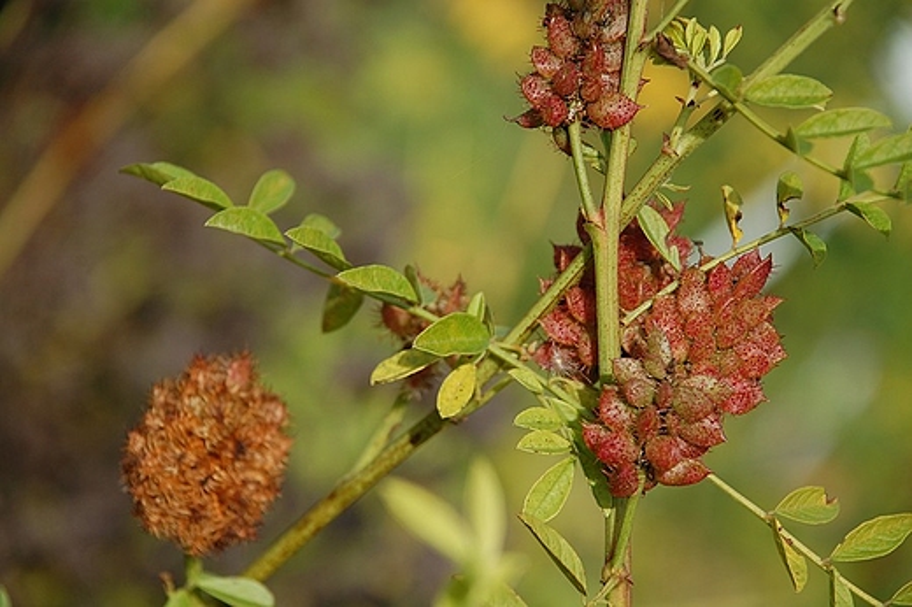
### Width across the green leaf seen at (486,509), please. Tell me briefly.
About 8 mm, judging by the image.

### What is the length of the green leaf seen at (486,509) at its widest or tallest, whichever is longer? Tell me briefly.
I make the green leaf seen at (486,509) about 24 mm.

